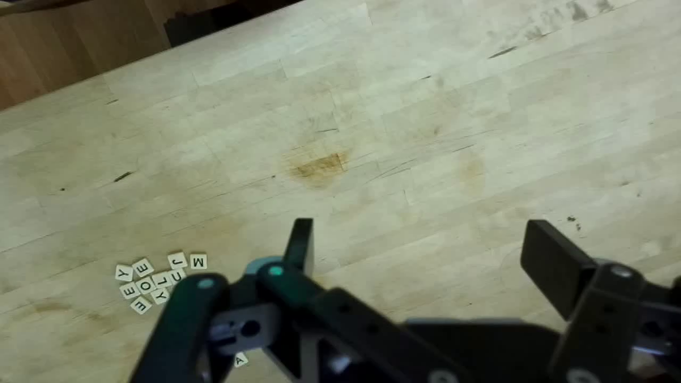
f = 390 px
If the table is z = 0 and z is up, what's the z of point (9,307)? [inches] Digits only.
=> 0.0
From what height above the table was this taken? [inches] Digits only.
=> 17.2
